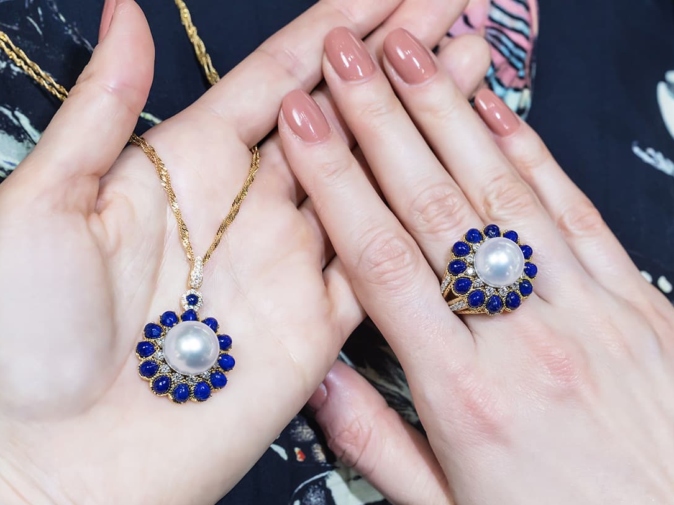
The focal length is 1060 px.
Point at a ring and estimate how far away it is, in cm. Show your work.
Location: (488, 272)
Edges: (446, 300), (530, 245)
Apparent size = √((530 − 446)² + (300 − 245)²) = 100 px
Physical size ≈ 2.8 cm
Distance = focal length × physical size / apparent size = 1060 × 2.8 / 100 = 29.7 cm
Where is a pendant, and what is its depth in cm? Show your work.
Location: (184, 351)
Edges: (179, 403), (197, 260)
Apparent size = √((197 − 179)² + (403 − 260)²) = 144 px
Physical size ≈ 3.6 cm
Distance = focal length × physical size / apparent size = 1060 × 3.6 / 144 = 26.5 cm
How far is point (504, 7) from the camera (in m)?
0.360
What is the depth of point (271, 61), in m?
0.298
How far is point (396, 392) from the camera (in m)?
0.317
